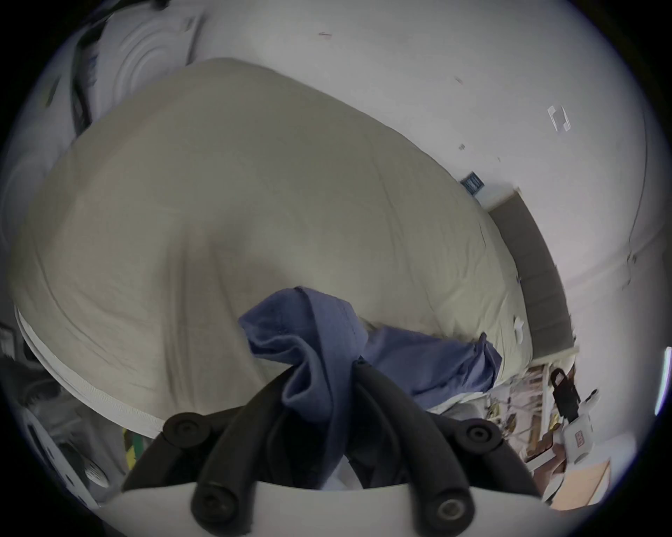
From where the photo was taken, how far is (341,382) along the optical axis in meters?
0.086

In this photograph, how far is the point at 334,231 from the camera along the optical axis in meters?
0.342

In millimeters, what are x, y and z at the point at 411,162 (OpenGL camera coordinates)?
(304, 435, -695)

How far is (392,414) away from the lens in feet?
0.181

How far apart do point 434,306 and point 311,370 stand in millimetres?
397

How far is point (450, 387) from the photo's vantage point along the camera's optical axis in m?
0.265

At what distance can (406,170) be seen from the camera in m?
0.626

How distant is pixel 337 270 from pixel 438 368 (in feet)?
0.769

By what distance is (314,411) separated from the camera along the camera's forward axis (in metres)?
0.072

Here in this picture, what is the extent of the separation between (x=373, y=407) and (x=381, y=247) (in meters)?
0.346

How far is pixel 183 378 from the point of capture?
16.0 centimetres

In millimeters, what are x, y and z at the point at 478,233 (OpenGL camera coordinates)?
(689, 177, -795)

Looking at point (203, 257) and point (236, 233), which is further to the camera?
point (236, 233)

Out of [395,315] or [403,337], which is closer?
[403,337]

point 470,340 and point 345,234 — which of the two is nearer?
point 345,234

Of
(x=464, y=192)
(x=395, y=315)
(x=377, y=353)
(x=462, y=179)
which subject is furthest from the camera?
(x=462, y=179)

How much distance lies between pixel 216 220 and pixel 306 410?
0.272m

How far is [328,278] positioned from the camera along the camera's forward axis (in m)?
0.302

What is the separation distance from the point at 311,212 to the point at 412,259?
242mm

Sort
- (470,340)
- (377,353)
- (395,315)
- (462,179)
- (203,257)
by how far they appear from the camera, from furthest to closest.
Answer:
1. (462,179)
2. (470,340)
3. (395,315)
4. (377,353)
5. (203,257)

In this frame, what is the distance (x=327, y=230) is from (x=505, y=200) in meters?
1.528

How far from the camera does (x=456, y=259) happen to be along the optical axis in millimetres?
548

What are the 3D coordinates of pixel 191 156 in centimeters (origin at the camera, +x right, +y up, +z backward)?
(-25.9, 20.2, -25.5)
